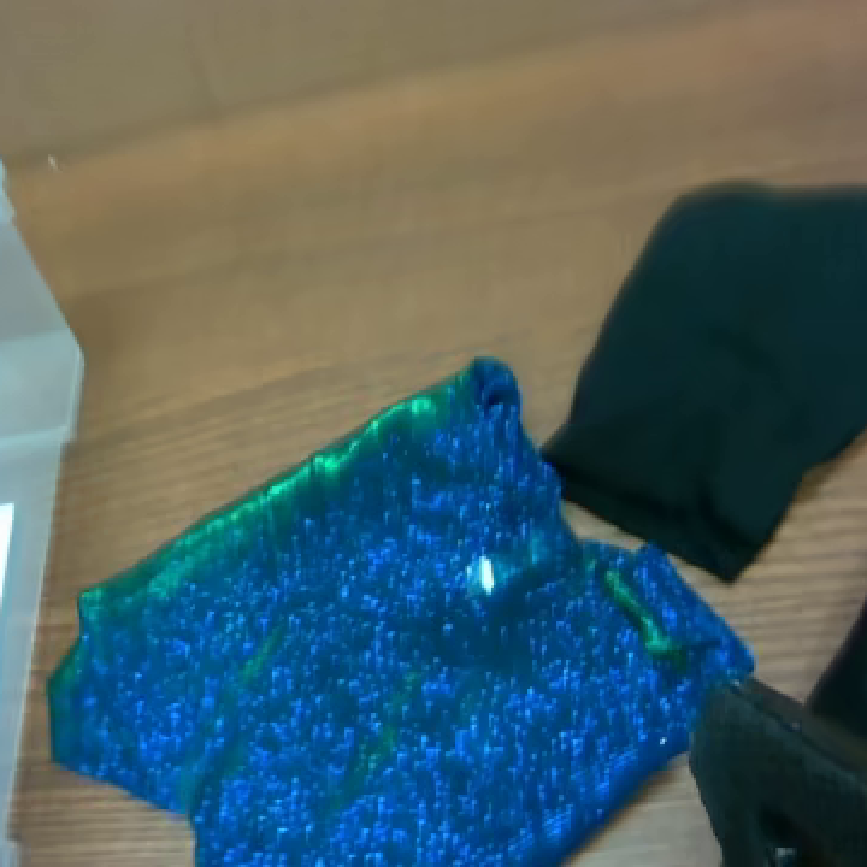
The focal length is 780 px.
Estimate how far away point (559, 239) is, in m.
0.453
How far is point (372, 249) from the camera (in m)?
0.477
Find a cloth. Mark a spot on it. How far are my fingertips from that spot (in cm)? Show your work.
Where the fingertips would meet: at (330, 717), depth: about 9.5 cm
Cloth: at (776, 328), depth: about 35.5 cm
Forward = object depth - fingertip depth = 35.5 - 9.5 = 26.0 cm
Right of the fingertips: about 20.3 cm
Down from the fingertips: about -8.1 cm
Straight-line distance = sqrt(forward^2 + right^2 + down^2) = sqrt(26.0^2 + 20.3^2 + (-8.1)^2) = 34.0 cm
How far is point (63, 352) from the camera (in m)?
0.465
